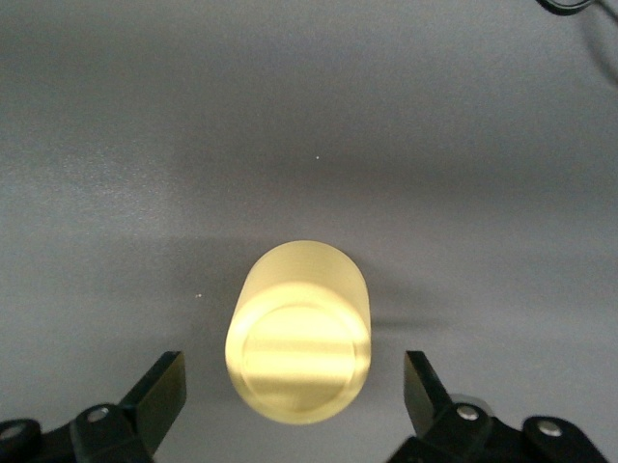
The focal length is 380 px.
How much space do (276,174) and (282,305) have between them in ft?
0.338

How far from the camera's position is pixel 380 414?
229 mm

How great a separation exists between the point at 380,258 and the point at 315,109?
0.096m

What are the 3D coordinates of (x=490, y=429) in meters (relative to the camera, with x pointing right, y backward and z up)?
(0.047, -0.098, -0.052)

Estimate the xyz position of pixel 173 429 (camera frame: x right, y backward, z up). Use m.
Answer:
(-0.086, -0.230, -0.122)

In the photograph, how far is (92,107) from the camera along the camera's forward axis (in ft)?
0.715

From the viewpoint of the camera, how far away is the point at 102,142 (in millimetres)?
219

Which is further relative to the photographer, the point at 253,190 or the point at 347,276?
the point at 253,190

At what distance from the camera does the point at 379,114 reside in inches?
8.58

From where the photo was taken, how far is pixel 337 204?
22.1cm

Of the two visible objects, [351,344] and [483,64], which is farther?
[483,64]

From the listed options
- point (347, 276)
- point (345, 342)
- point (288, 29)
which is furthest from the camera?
point (288, 29)

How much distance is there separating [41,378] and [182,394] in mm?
142

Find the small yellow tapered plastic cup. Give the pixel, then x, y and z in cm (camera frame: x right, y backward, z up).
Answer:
[296,333], at (-0.5, -13.5, -3.6)

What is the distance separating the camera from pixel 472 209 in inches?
8.69

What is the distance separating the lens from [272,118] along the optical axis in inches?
8.58

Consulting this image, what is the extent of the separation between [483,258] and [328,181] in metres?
0.103

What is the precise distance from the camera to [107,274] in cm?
22.4
